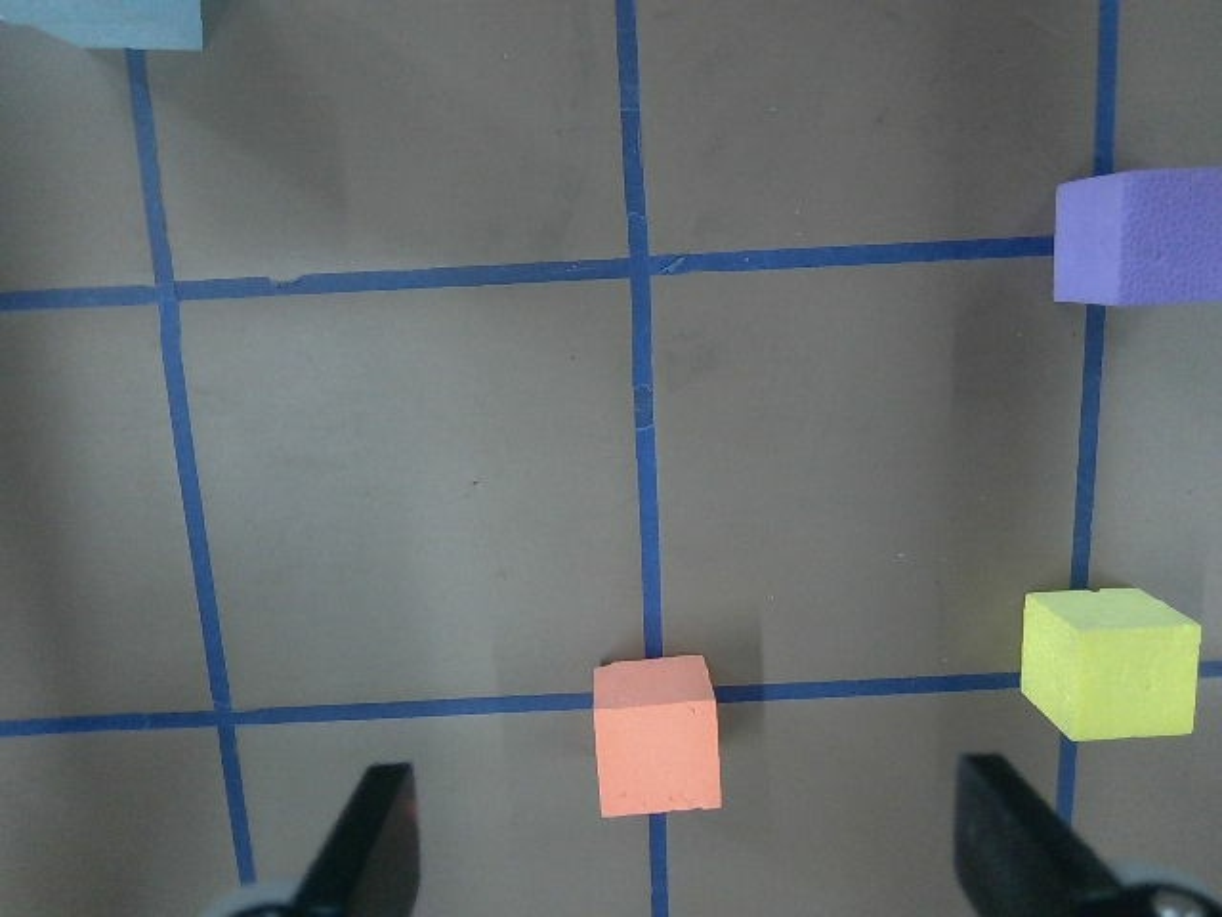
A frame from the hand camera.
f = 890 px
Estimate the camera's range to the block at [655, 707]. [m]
The block at [655, 707] sits about 0.43 m away.
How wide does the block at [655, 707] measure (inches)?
About 2 in, judging by the image.
